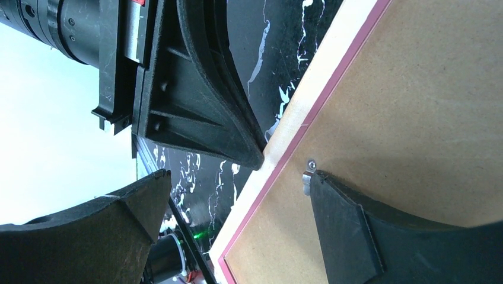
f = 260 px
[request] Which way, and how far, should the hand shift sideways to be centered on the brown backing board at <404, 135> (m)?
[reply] Should be 0.07m to the right.
